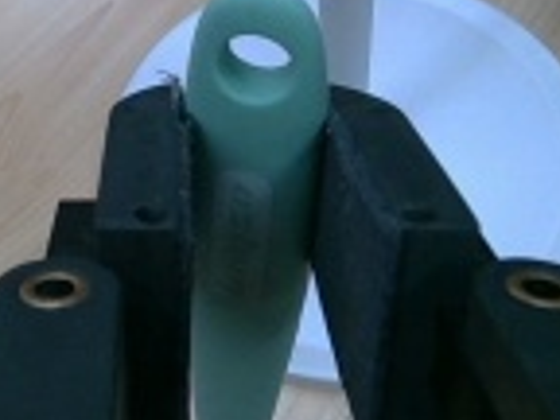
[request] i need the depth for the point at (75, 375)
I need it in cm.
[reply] 6.1
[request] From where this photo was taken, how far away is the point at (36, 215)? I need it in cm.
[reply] 36.7
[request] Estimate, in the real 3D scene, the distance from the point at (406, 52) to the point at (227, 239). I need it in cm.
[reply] 30.7
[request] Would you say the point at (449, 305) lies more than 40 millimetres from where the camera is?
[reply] yep
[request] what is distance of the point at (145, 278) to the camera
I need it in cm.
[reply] 7.7
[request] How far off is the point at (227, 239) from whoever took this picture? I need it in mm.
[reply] 109
